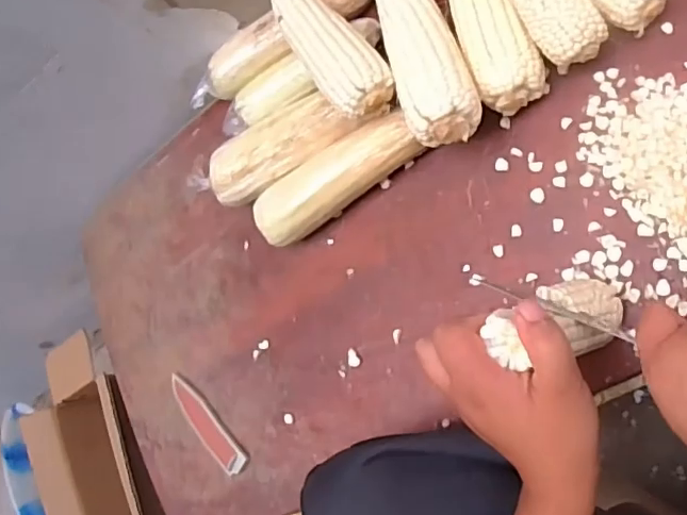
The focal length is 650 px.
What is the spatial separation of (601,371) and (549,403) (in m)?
0.124

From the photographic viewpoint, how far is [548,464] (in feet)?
1.085

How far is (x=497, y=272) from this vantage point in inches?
18.76

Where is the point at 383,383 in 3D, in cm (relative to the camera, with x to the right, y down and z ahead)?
(3.1, 10.1, 52.6)

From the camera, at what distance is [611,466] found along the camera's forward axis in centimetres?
67.5

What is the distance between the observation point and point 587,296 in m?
0.390

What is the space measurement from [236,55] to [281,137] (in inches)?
4.25

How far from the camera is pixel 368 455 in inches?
16.36

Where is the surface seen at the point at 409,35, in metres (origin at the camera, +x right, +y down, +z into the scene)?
(0.039, -0.159, 0.453)

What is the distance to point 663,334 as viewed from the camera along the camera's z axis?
317 mm

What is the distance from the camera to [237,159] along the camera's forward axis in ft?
1.814

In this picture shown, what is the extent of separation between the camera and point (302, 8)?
49.3cm

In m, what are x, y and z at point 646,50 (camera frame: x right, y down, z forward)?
(0.210, -0.156, 0.422)

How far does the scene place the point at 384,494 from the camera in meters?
0.389
